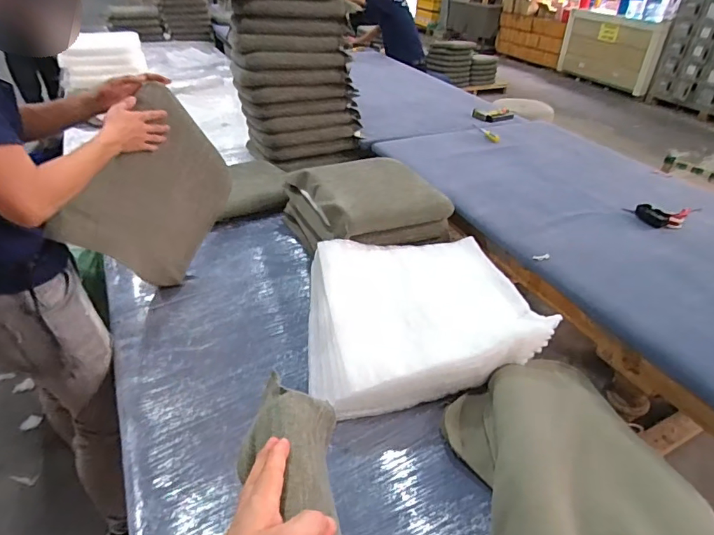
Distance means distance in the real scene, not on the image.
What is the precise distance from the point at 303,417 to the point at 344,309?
65.6 centimetres

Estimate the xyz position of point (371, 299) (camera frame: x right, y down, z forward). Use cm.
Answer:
(4.1, 8.4, 122.6)

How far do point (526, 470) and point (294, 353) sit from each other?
602 mm

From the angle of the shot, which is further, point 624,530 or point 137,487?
point 137,487

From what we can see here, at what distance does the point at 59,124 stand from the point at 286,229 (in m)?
0.719

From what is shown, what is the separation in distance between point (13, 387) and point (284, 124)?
4.875 feet

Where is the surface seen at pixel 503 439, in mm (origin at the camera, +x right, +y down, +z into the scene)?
(279, 326, 865)

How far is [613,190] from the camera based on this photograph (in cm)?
169.5

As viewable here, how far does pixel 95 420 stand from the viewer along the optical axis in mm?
1194

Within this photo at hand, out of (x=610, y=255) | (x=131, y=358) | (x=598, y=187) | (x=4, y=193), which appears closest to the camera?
(x=4, y=193)

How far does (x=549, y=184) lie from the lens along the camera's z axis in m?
1.754

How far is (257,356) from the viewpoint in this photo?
117.7cm

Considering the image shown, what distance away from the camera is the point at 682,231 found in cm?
141.7

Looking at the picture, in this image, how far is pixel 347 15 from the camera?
1.817 meters

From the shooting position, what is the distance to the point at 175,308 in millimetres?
1341

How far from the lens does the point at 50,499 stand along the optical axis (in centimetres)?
154.2

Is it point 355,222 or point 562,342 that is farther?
point 562,342

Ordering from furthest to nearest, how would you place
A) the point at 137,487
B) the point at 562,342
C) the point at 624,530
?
the point at 562,342, the point at 137,487, the point at 624,530

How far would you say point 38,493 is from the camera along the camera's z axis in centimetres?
156.4

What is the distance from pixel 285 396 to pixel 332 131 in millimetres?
1711

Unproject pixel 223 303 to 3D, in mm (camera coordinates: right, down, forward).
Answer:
(-372, 101, 1355)

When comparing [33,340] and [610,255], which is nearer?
[33,340]

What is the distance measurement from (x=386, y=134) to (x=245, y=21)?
0.742 meters
